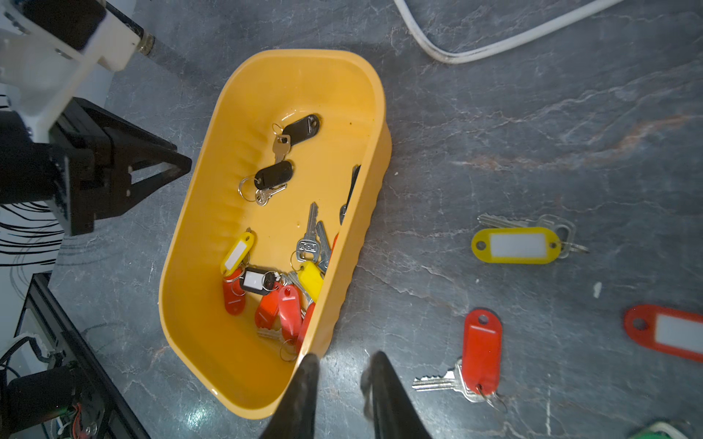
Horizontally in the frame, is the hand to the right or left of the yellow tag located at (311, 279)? right
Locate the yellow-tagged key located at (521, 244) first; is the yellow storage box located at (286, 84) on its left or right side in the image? left
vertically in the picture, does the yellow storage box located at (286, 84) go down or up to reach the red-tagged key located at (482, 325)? down
